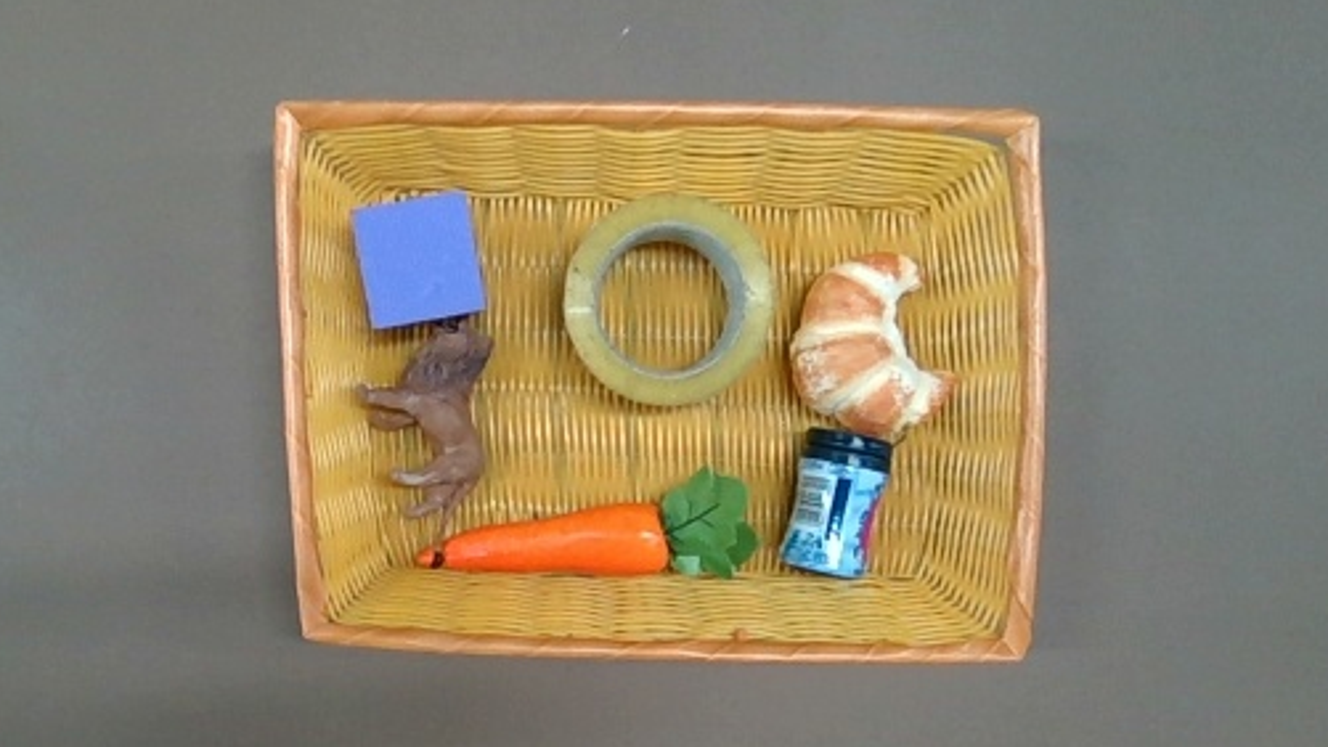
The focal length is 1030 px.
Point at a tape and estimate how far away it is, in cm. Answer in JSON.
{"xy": [685, 221], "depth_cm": 53.5}
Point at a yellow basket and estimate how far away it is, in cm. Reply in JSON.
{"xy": [830, 186], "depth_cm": 55.7}
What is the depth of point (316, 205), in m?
0.534
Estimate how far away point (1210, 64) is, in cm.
57.1
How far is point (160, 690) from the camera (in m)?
0.610
